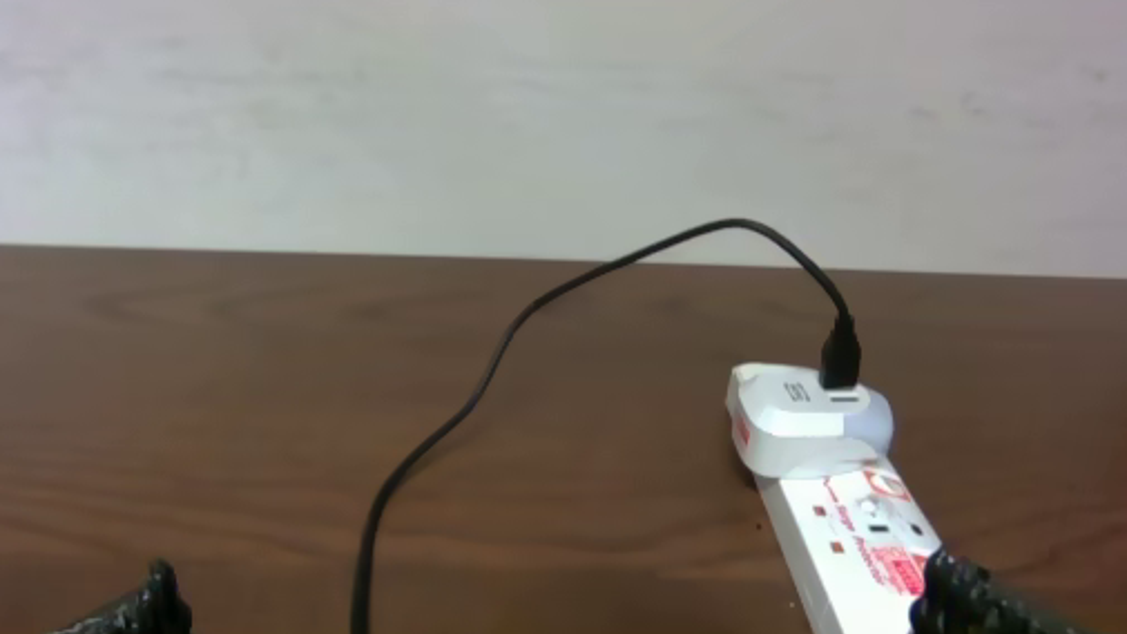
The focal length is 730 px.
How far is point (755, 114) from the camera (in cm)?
55.5
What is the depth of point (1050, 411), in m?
0.438
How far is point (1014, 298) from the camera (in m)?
0.574
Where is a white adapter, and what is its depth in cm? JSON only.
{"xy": [858, 541], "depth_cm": 30.5}
